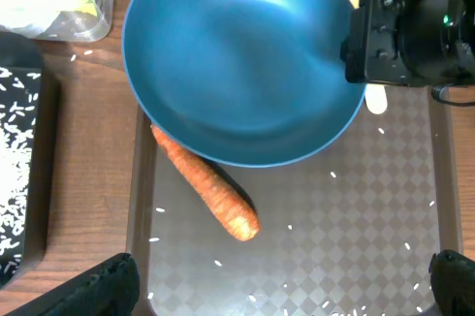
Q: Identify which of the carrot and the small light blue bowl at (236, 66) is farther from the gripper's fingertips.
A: small light blue bowl
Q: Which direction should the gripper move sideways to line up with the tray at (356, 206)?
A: right
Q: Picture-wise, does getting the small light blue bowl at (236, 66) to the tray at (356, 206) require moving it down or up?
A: down
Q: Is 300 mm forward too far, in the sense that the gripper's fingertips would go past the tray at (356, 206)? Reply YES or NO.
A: YES.
